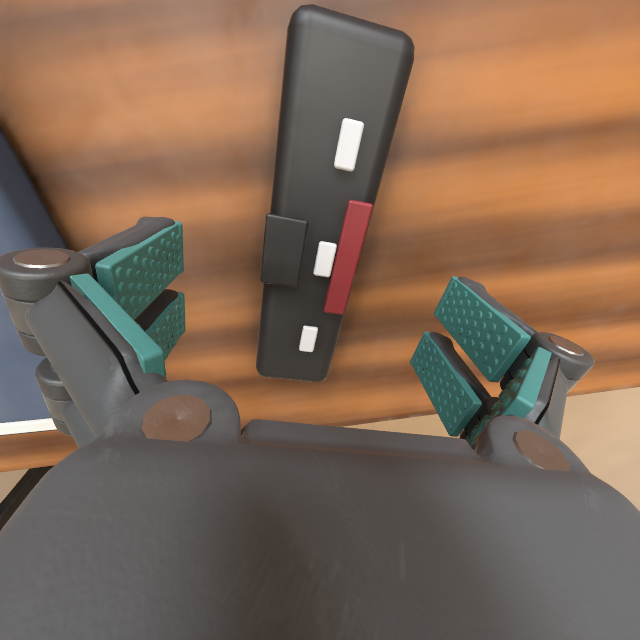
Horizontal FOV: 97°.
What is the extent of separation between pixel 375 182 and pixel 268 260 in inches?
2.42

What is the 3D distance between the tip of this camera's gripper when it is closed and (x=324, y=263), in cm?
2.6

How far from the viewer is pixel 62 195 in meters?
0.14

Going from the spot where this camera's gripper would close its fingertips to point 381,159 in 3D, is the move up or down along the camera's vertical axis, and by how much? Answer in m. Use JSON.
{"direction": "up", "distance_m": 0.062}

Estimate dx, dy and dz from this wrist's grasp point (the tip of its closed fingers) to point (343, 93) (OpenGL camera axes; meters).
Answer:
(0.011, 0.080, 0.019)

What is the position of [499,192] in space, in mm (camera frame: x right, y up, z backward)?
(97, 69, -154)

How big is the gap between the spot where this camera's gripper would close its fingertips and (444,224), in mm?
93

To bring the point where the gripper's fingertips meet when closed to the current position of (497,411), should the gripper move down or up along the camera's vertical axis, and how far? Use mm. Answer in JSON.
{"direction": "down", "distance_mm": 29}

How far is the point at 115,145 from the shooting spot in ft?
0.43

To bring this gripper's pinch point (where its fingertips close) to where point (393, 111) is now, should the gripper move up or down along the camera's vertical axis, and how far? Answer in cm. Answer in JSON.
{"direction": "up", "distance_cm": 7.7}

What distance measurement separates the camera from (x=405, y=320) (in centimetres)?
19.5

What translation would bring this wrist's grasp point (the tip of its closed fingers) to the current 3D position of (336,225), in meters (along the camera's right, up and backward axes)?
(0.010, 0.038, -0.008)

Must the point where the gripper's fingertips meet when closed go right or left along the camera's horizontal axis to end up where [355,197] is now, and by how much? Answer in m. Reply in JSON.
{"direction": "right", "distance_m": 0.018}

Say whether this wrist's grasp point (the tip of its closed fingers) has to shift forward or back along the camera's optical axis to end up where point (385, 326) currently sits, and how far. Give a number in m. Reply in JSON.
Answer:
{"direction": "forward", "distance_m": 0.067}

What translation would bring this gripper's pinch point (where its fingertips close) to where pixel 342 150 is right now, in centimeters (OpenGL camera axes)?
(1.2, 6.3, 1.1)

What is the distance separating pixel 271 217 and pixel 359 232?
4.2 cm

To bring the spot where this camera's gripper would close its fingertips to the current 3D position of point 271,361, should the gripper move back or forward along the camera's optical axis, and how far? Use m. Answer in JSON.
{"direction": "forward", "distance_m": 0.050}

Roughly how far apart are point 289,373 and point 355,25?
0.17 meters

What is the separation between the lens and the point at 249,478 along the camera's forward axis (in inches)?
1.22

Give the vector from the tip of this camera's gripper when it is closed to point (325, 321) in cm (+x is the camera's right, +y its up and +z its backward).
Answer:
(0.5, -0.8, -3.6)
